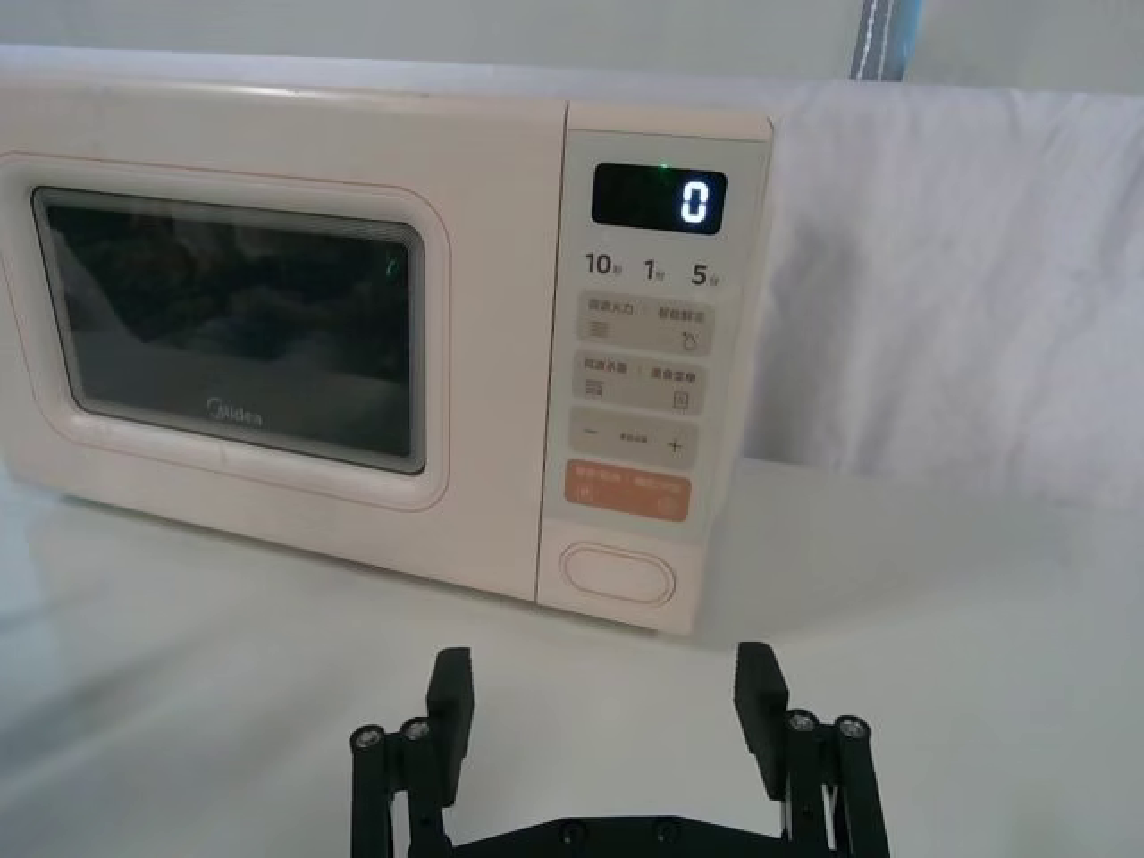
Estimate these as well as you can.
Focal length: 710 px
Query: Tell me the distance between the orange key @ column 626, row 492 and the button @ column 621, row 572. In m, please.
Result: approximately 0.044m
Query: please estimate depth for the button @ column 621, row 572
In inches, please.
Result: approximately 13.5in
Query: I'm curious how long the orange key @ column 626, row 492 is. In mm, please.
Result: approximately 58mm
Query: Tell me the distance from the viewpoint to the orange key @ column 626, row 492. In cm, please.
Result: approximately 32.7cm
